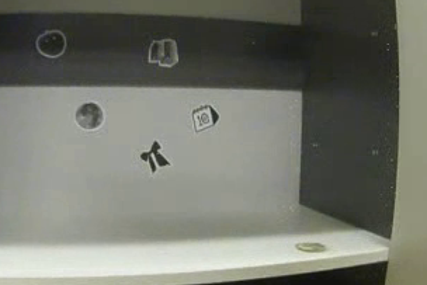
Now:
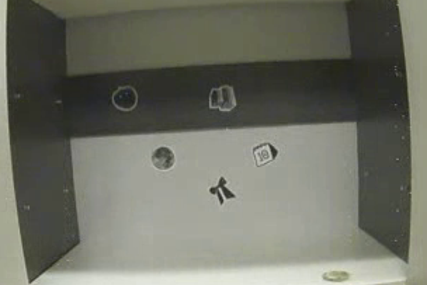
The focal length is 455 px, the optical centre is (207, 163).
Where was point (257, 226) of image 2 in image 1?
[192, 198]
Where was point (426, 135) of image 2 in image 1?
[417, 91]
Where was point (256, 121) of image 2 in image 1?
[196, 82]
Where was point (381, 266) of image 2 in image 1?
[351, 237]
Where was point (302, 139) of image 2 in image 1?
[244, 105]
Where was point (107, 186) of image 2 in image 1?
[20, 145]
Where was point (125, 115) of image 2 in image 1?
[49, 64]
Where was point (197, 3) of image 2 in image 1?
out of view
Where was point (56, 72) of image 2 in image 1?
out of view
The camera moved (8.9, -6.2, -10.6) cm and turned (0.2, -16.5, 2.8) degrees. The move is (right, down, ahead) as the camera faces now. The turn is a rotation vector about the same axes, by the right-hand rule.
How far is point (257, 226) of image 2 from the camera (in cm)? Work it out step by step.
In image 1: (192, 198)
Lens distortion: too large to triangulate
Depth by eye ≈ 80.5 cm
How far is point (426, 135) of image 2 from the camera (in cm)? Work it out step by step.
In image 1: (417, 91)
Lens distortion: too large to triangulate
Depth by eye ≈ 46.1 cm
